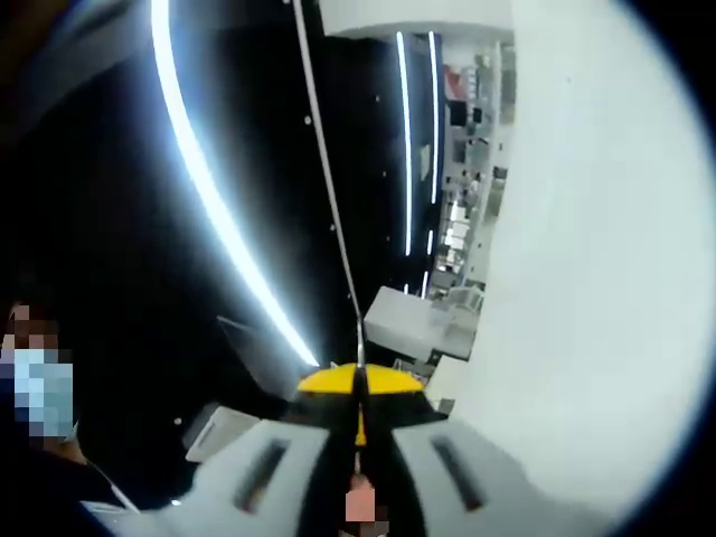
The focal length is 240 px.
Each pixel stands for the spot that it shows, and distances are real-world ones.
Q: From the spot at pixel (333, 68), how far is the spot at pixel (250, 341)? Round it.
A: about 10 ft
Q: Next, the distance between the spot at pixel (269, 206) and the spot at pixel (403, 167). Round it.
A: about 11 ft
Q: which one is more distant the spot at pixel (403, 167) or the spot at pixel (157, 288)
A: the spot at pixel (403, 167)
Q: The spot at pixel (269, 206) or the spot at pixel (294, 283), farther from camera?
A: the spot at pixel (294, 283)
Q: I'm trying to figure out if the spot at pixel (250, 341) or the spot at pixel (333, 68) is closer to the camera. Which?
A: the spot at pixel (250, 341)
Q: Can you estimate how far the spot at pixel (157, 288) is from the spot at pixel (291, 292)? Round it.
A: about 6 ft
